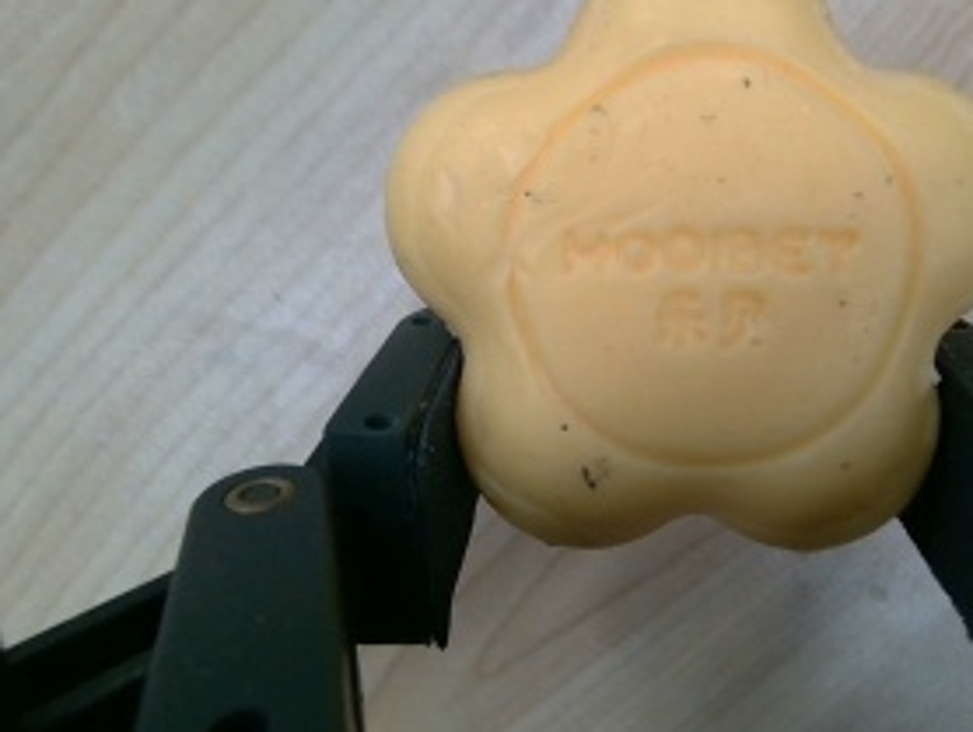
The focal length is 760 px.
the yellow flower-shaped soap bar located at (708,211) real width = 5.7 centimeters
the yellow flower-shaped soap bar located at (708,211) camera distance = 6.2 centimeters
